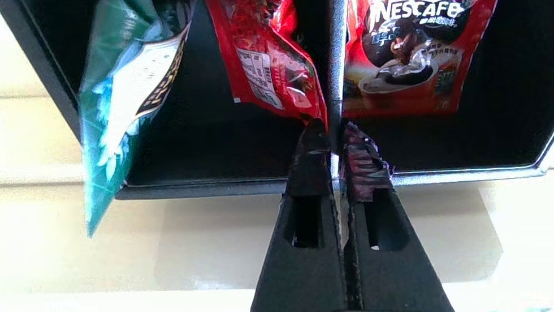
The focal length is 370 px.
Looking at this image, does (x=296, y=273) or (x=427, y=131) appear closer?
(x=296, y=273)

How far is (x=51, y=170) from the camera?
0.642ft

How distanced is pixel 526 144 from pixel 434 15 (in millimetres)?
75

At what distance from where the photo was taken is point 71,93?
0.131 metres

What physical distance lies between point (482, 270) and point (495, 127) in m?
0.074

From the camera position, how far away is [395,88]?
7.20 inches

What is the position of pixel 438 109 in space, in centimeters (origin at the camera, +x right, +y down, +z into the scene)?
(8.6, -2.5, 18.9)

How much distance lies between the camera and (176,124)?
19.3 centimetres

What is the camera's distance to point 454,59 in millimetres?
173

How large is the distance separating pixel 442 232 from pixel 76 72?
169 millimetres

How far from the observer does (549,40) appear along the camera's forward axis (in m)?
0.147

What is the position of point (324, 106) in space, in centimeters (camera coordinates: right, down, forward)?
(1.9, -2.0, 14.4)

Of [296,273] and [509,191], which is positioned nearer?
[296,273]

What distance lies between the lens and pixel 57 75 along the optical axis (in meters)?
0.123

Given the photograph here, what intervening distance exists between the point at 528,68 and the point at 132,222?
0.203 metres

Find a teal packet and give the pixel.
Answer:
(121,97)

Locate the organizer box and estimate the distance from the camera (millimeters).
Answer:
(206, 141), 182 millimeters

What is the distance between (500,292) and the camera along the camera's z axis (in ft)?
0.490
